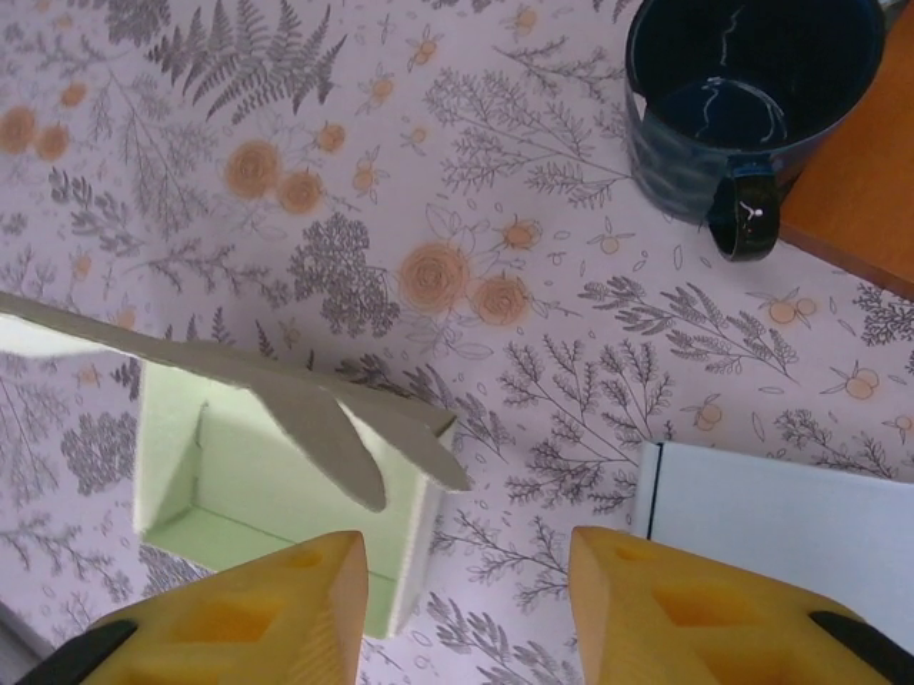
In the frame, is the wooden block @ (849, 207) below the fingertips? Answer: No.
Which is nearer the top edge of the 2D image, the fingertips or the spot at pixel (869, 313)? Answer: The spot at pixel (869, 313) is nearer the top of the 2D image than the fingertips.
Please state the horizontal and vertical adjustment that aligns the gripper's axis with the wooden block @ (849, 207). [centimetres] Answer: Move 18.0 centimetres to the right and 2.0 centimetres up.
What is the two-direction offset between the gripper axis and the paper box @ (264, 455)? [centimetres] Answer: In the gripper frame, pointing the fingers straight at the paper box @ (264, 455) calls for a shift of 10.9 centimetres to the left and 11.7 centimetres down.
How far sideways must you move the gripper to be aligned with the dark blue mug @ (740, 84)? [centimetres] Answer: Maybe 14.1 centimetres to the right.
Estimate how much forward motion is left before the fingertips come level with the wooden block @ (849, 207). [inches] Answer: Roughly 7.3 inches.
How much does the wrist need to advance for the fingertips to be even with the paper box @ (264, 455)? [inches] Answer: 7.3 inches ahead.
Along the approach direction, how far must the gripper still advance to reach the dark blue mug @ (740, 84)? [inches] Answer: Something like 9.2 inches.
